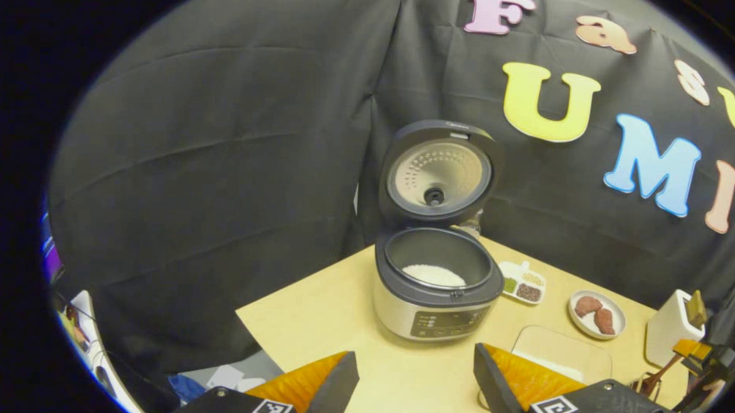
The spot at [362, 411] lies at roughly 0.260 m from the camera.
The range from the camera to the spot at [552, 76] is 0.566 m.
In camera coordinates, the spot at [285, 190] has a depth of 0.935 m.
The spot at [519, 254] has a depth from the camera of 0.733 m.
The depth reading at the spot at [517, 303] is 0.493 m.
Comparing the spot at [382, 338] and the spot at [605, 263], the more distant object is the spot at [605, 263].
